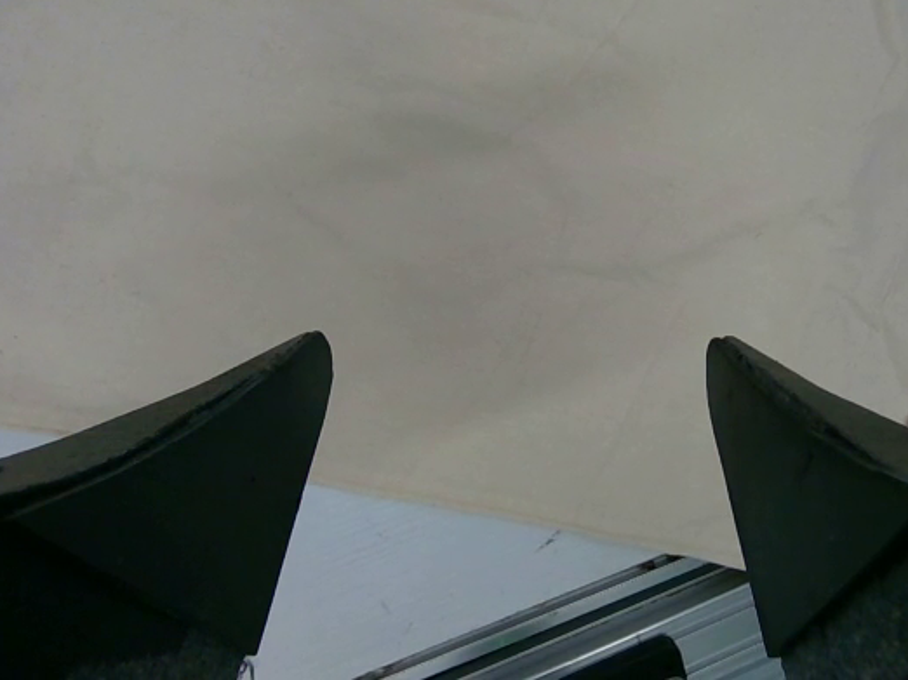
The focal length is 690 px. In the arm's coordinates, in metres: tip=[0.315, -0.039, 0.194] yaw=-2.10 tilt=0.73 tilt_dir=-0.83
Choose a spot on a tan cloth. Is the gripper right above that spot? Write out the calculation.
Tan cloth: pixel (529, 122)
Where the gripper would land: (441, 235)
Offset right in the picture ≈ 0.042 m
Offset up in the picture ≈ 0.051 m
Picture right, in the arm's axes = (cos(yaw), sin(yaw)) = (cos(-2.10), sin(-2.10)) = (-0.505, -0.863)
Picture up, in the arm's axes = (-sin(yaw), cos(yaw)) = (0.863, -0.505)
Move = offset right × picture right + offset up × picture up = 0.042 × (-0.505, -0.863) + 0.051 × (0.863, -0.505) = (0.023, -0.062) m
Goal = tip + move = (0.315, -0.039) + (0.023, -0.062) = (0.338, -0.101) m
Length of the move = √(0.023² + (-0.062)²) = 0.066 m
Lined up (within 0.02 m)? 0.066 ≥ 0.02, so no
